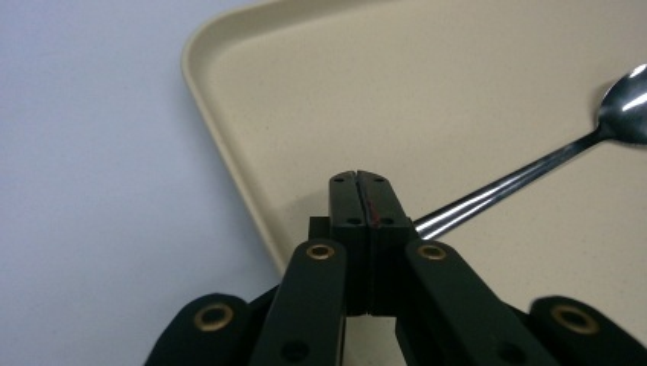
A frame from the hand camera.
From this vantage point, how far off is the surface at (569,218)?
roughly 5.0 in
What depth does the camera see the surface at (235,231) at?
roughly 4.6 in
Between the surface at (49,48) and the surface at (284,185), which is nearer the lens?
the surface at (284,185)
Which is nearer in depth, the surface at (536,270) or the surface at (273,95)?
the surface at (536,270)
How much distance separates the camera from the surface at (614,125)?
roughly 5.9 in
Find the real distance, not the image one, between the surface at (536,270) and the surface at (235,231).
roughly 4.2 in
